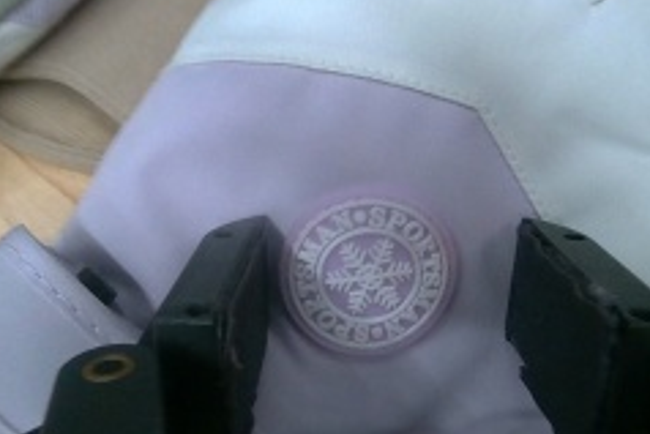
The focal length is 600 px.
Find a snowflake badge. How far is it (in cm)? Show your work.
Location: (370, 274)
Edge pixels: (288, 277), (449, 277)
Apparent span = 449 - 288 = 161 px
Actual span ~ 2.5 cm
Distance from the camera = focal length * actual span / apparent span = 600 * 2.5 / 161 = 9.3 cm
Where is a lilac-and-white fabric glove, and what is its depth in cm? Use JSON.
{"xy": [438, 186], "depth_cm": 9.4}
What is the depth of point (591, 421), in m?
0.069
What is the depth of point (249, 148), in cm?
9.4
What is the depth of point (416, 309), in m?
0.092
